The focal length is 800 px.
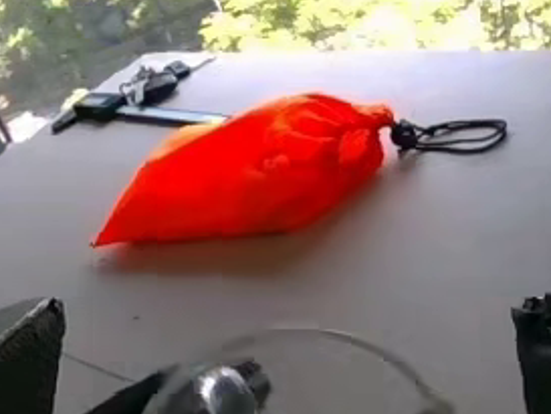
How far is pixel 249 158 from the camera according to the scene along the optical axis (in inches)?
18.76

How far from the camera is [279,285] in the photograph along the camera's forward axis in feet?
1.479

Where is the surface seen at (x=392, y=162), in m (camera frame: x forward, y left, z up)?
(0.512, -0.073, 0.027)

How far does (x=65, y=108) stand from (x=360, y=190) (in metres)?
0.423

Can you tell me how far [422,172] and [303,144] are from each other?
76 mm

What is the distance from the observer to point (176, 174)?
19.20 inches

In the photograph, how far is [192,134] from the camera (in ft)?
1.656

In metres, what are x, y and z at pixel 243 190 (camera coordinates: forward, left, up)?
(0.475, 0.020, 0.009)

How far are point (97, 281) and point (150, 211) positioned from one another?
0.204 feet

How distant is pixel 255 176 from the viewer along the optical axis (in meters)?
0.474

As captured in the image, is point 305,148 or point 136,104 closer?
point 305,148

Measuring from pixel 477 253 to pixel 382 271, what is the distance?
5.0 centimetres

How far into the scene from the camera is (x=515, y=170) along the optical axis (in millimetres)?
464

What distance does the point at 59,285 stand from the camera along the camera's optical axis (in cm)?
52.7

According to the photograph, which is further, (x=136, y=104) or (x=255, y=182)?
(x=136, y=104)

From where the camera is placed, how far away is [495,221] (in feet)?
1.428

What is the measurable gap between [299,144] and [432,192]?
82 millimetres

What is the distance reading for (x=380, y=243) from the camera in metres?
0.451

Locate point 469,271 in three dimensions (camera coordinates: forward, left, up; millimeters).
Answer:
(410, -98, -34)
